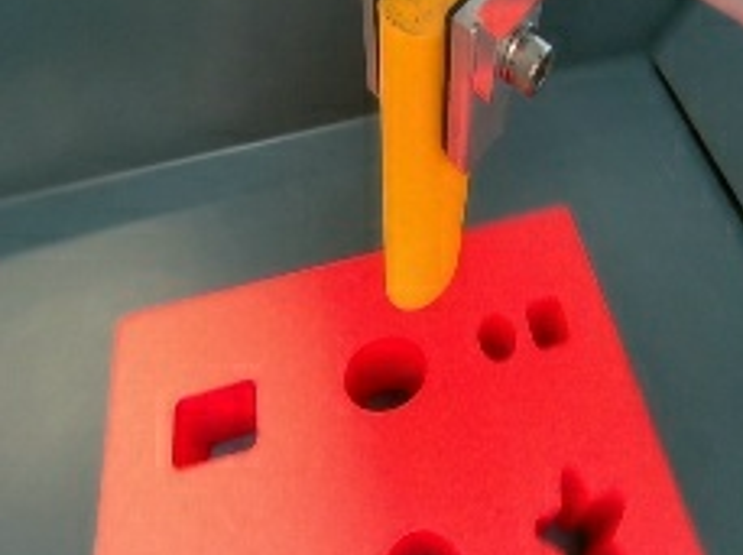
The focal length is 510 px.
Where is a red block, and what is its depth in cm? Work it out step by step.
Position in the image: (277, 449)
Edge pixels: (111, 417), (647, 417)
Size in pixels = 647 - 111 = 536 px
Physical size: about 22.9 cm
Depth = focal length * physical size / size in pixels = 510 * 22.9 / 536 = 21.8 cm
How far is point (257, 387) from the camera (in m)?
0.221
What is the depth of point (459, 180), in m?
0.157
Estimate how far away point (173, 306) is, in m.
0.239
